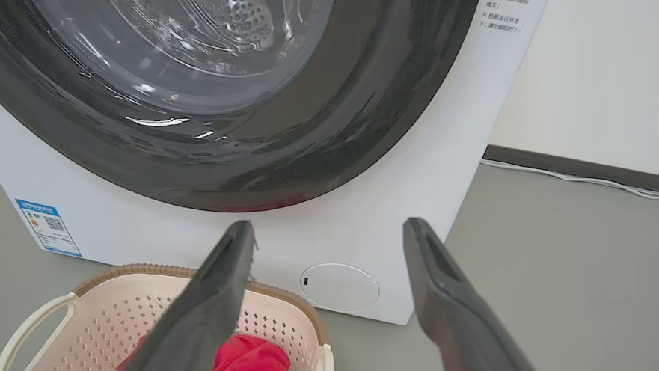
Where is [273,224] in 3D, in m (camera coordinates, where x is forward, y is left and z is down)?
(0.506, 0.078, 0.053)

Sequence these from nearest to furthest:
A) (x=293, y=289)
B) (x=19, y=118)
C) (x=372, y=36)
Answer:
1. (x=372, y=36)
2. (x=19, y=118)
3. (x=293, y=289)

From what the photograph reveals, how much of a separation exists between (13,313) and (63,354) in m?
0.256

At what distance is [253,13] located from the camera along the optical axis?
372 millimetres

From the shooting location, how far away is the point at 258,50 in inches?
14.99

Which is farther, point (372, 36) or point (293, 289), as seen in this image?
point (293, 289)

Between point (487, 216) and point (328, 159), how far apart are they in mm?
666

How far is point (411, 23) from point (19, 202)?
25.77 inches

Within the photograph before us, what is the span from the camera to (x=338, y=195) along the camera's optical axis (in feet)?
1.495

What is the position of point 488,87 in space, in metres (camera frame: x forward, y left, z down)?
(0.344, -0.147, -0.091)

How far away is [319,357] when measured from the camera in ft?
1.315

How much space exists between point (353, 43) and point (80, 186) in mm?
451

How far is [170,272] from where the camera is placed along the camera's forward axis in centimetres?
46.2

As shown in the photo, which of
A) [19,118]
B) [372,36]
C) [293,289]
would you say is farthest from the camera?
[293,289]

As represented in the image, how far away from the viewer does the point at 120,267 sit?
1.497ft

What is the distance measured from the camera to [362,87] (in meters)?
0.324

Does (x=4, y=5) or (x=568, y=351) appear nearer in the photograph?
(x=4, y=5)

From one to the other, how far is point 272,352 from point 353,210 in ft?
0.677

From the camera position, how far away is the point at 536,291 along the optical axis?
0.740m

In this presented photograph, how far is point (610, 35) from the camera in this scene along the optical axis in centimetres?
81.2

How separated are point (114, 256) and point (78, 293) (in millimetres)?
194

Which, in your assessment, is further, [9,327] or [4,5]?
[9,327]

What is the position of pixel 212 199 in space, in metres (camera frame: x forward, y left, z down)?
(0.422, 0.136, 0.016)
